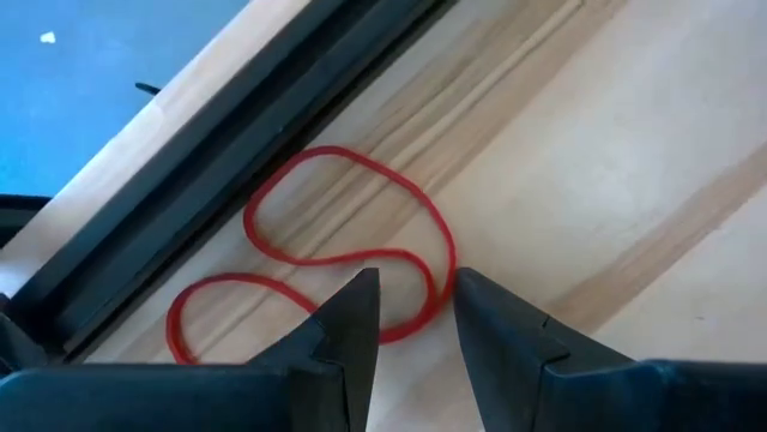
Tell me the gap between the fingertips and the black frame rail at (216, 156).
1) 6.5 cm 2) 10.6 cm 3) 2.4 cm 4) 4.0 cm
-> 1
